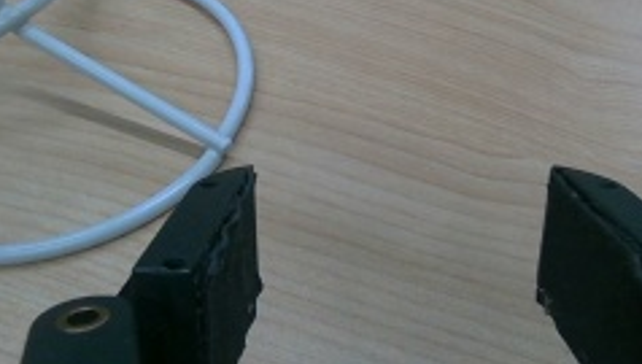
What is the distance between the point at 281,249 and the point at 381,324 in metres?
0.04

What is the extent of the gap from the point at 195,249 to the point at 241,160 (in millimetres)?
109

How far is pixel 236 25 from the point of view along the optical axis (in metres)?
0.21

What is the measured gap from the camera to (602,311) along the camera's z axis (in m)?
0.08

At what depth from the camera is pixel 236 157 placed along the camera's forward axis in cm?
18.4

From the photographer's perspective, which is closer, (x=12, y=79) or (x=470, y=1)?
(x=12, y=79)

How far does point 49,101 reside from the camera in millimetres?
199

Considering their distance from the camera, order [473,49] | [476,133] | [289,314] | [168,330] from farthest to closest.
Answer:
1. [473,49]
2. [476,133]
3. [289,314]
4. [168,330]

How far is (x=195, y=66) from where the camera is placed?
0.689ft

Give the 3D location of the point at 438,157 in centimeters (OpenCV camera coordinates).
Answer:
(3.7, -0.8, 18.5)

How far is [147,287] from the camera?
2.79 inches

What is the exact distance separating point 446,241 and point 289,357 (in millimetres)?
55

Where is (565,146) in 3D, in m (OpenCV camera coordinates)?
(0.080, -0.012, 0.188)

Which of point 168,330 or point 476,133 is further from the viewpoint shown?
point 476,133

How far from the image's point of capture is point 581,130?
192 millimetres

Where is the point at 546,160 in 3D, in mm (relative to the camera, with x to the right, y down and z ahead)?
(72, -7, 184)

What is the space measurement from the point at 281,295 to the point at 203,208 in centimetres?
7.3

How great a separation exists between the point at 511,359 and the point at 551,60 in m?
0.12

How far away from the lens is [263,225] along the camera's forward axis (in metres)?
0.17

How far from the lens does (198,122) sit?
18.0 centimetres

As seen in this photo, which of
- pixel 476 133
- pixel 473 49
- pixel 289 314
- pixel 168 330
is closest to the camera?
pixel 168 330

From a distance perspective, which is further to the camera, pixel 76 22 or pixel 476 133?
pixel 76 22
